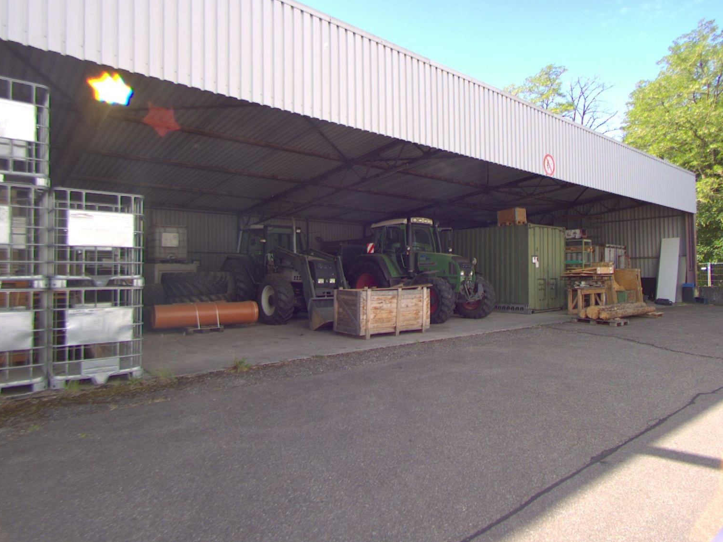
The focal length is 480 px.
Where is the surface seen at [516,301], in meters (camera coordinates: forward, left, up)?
(15.80, -5.19, -0.98)

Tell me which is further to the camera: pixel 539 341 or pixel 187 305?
pixel 187 305

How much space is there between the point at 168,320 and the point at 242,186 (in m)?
9.07

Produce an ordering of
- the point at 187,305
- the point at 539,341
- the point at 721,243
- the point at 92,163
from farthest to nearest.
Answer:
the point at 721,243 > the point at 92,163 > the point at 187,305 > the point at 539,341

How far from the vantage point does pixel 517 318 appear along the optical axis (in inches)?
522

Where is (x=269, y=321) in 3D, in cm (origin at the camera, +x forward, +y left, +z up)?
(1236, 237, -125)

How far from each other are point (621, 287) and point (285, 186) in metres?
13.2

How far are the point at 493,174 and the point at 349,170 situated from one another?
19.8 feet

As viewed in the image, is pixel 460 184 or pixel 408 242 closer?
pixel 408 242

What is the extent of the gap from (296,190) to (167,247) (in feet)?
20.0

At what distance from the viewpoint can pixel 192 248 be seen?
2104cm

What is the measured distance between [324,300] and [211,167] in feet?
22.7

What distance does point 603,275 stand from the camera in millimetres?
14907

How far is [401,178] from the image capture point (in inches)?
737

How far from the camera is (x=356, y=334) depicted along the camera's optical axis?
999 centimetres

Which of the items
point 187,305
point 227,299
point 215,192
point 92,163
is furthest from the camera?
point 215,192

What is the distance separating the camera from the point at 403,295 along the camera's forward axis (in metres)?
10.2

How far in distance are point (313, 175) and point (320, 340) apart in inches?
372

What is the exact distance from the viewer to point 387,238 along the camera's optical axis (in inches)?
550

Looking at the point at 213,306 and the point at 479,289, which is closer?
the point at 213,306

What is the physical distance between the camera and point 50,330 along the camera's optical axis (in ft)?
19.9

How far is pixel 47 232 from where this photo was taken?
5.71 meters

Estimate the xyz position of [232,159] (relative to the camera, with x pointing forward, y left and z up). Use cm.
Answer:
(1529, 411, 342)
